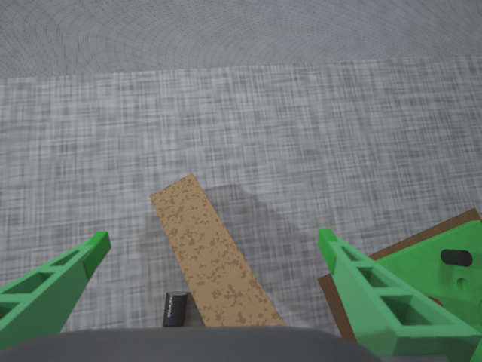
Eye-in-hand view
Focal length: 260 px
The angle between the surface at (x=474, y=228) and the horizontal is 1 degree.
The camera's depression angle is 77 degrees.
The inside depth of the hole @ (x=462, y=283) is 0.6 centimeters.
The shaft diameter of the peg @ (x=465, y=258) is 1.7 centimeters.
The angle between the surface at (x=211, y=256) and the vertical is 62 degrees.
